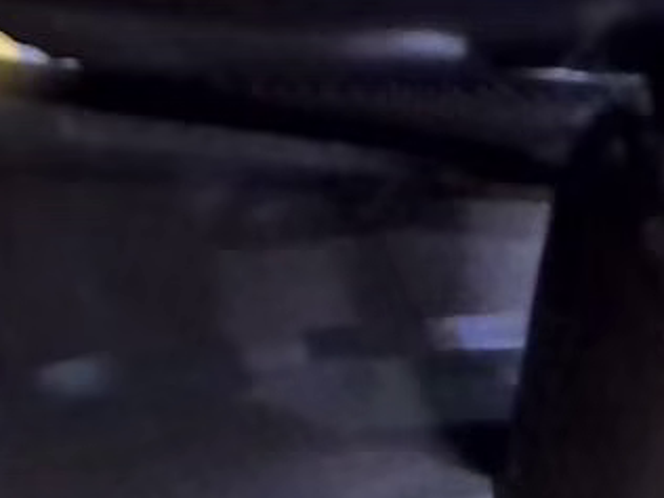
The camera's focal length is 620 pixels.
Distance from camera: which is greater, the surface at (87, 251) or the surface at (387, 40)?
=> surface at (87, 251)
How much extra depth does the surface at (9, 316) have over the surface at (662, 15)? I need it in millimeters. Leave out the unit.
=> 42
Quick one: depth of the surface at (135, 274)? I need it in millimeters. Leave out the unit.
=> 89
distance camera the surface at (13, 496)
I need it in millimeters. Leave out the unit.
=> 96
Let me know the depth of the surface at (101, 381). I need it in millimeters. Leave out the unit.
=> 94
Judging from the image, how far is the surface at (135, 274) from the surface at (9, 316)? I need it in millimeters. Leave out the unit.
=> 17
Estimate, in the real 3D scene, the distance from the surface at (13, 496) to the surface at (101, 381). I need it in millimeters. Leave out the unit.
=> 21
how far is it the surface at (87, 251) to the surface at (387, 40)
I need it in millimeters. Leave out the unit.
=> 53
